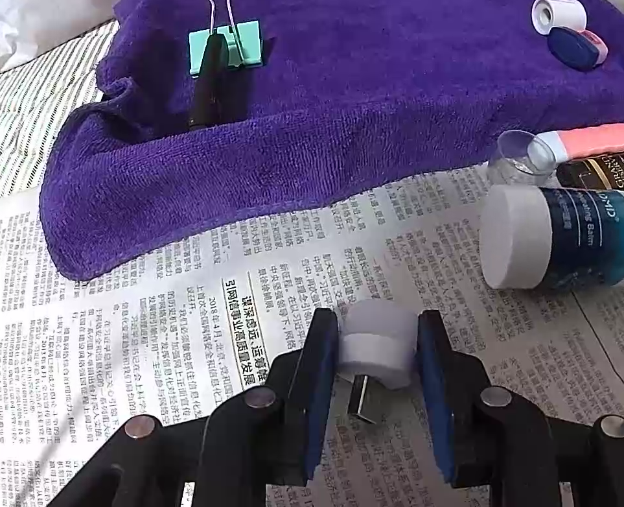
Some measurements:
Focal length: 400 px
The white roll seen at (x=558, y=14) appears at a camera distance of 19.3cm.
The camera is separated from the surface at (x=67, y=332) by 13.6cm.
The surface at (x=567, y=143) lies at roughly 14.7cm from the camera.
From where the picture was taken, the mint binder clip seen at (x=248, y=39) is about 19.7cm away.
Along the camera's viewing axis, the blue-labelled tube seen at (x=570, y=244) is 10.1cm out.
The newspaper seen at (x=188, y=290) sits 14.3cm from the camera.
